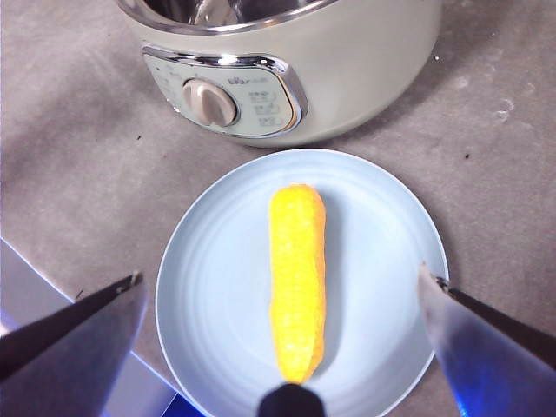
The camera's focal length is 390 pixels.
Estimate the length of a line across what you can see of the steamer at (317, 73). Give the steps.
Physical size ≈ 20.3 cm
Edge pixels: (151, 73), (418, 73)
Size in the image = 418 - 151 = 267 px
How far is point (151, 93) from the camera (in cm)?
41.7
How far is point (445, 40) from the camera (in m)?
0.353
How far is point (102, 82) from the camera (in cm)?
44.4
